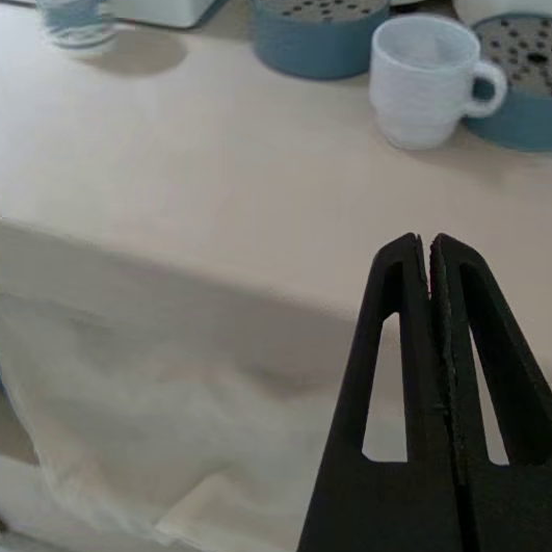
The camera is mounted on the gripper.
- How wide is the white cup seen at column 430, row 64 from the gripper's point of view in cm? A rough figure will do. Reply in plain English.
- Close to 9 cm.
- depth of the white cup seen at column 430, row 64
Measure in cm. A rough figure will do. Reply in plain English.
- Roughly 50 cm from the viewpoint.
